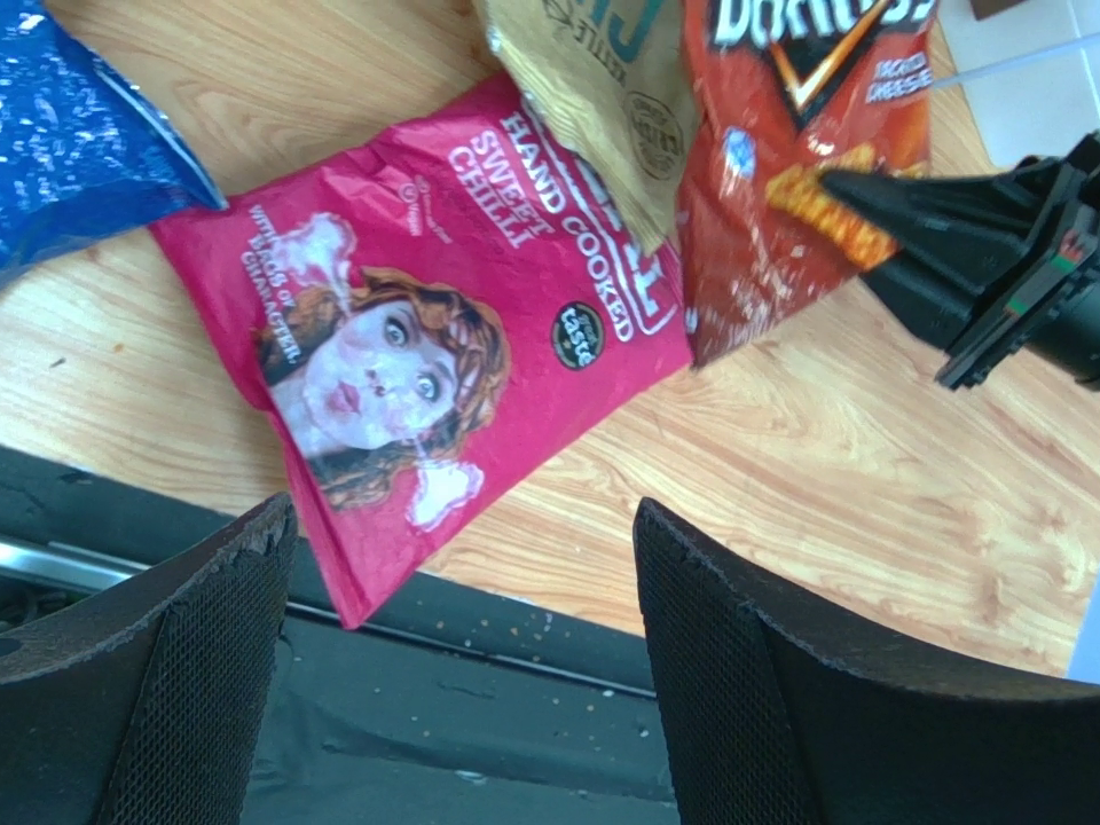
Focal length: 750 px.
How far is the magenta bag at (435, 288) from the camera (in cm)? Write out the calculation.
Real size ~ 16.8 cm
Edges: (366, 146), (527, 474)
Apparent size = sqrt((527 - 366)**2 + (474 - 146)**2) = 365 px
Distance = focal length * real size / apparent size = 750 * 16.8 / 365 = 34.5 cm
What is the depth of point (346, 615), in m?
0.329
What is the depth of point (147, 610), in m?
0.089
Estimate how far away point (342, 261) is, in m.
0.310
